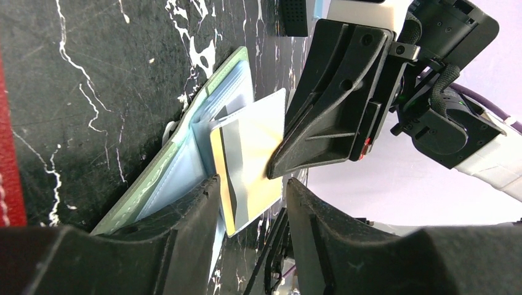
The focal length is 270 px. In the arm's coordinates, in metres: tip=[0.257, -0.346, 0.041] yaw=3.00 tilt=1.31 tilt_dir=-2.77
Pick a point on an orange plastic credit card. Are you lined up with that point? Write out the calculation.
Orange plastic credit card: at (258, 147)
Where the gripper would land if lowered straight down: (231, 178)
Gap right in the picture ~ 0.019 m
Gap up in the picture ~ 0.013 m
Picture right, in the arm's axes = (cos(yaw), sin(yaw)) = (cos(3.00), sin(3.00)) = (-0.990, 0.141)
Picture up, in the arm's axes = (-sin(yaw), cos(yaw)) = (-0.141, -0.990)
Move = gap right * picture right + gap up * picture up = 0.019 * (-0.990, 0.141) + 0.013 * (-0.141, -0.990) = (-0.021, -0.010) m
Goal = tip + move = (0.257, -0.346) + (-0.021, -0.010) = (0.236, -0.356) m
Length of the move = sqrt((-0.021)**2 + (-0.010)**2) = 0.023 m
Lined up (within 0.02 m)? 0.023 >= 0.02, so no
